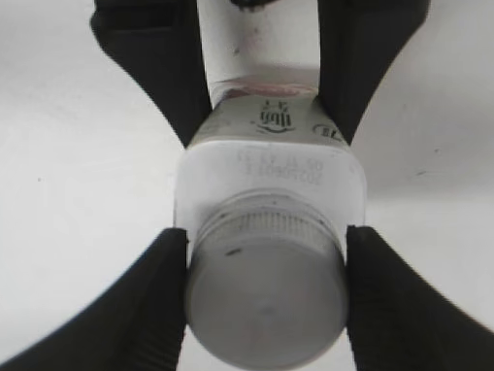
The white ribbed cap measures 3 centimetres across.
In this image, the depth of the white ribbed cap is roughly 11 centimetres.
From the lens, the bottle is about 12 centimetres away.
